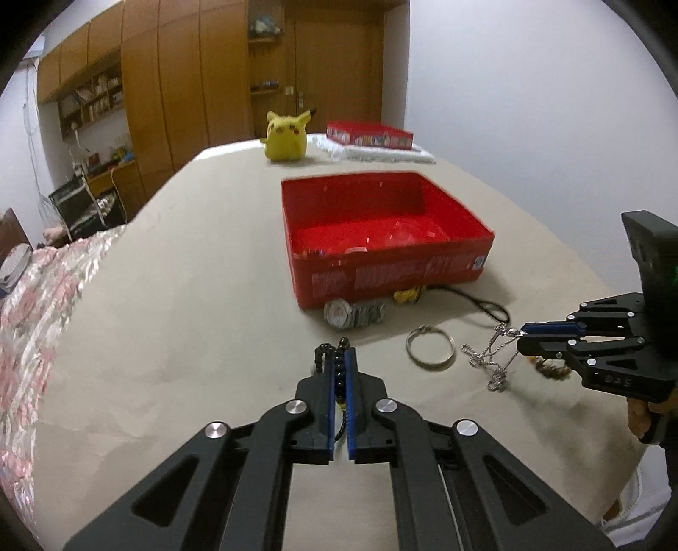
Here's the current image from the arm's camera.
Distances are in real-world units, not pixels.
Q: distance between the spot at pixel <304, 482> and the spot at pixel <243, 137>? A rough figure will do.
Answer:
around 2.26 m
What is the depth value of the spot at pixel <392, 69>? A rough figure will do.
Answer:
around 1.83 m
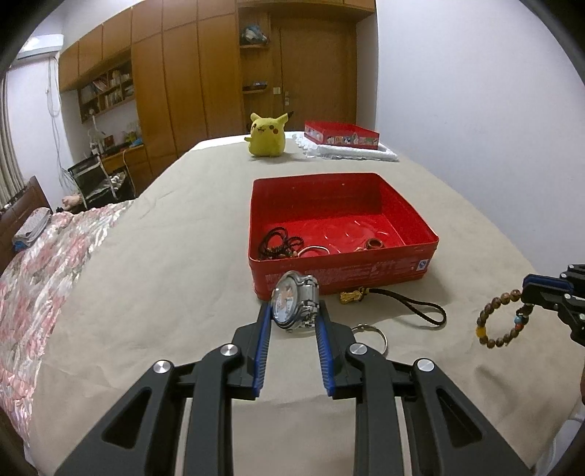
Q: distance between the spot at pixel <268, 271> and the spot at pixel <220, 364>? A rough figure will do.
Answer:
around 0.17 m
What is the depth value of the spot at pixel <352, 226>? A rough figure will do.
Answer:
around 0.39 m
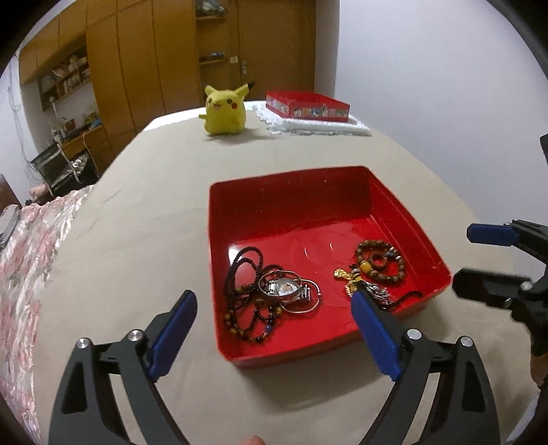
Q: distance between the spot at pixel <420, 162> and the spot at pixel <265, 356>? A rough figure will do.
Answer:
around 0.66 m
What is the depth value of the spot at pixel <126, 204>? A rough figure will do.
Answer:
around 0.36 m
